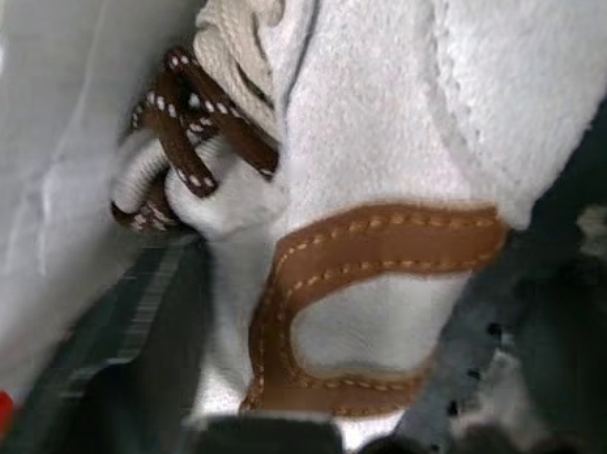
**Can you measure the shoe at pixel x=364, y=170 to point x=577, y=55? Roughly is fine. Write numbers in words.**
three centimetres

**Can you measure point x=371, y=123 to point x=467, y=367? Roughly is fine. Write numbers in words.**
six centimetres

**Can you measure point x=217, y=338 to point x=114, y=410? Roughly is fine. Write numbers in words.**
four centimetres

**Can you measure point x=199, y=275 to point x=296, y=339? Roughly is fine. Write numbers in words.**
two centimetres

